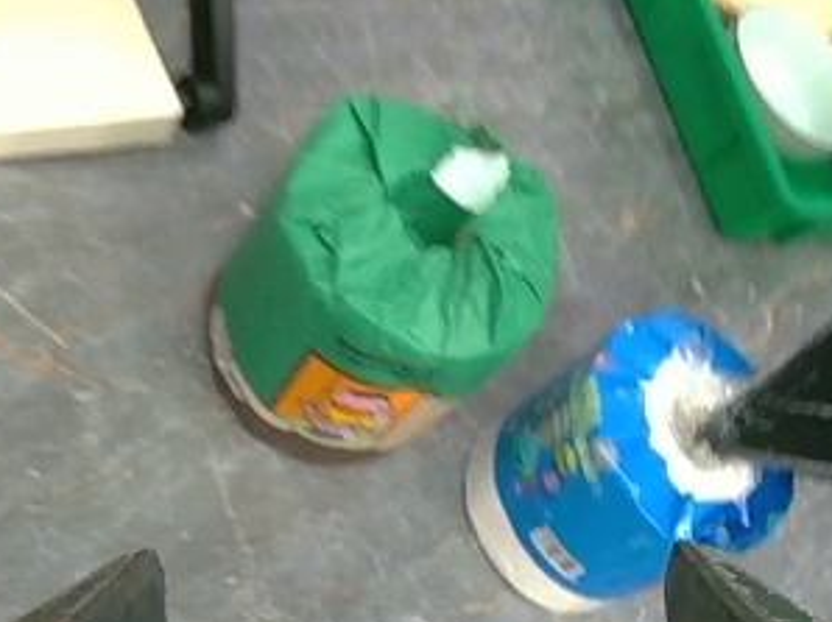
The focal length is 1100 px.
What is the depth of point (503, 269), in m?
0.390
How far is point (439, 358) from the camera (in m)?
0.391
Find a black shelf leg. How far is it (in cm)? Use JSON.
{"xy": [208, 87], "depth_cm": 49.7}
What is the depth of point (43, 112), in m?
0.447
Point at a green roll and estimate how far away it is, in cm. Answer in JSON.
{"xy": [389, 283], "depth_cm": 38.5}
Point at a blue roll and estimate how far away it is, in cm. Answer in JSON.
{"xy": [598, 478], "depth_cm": 43.4}
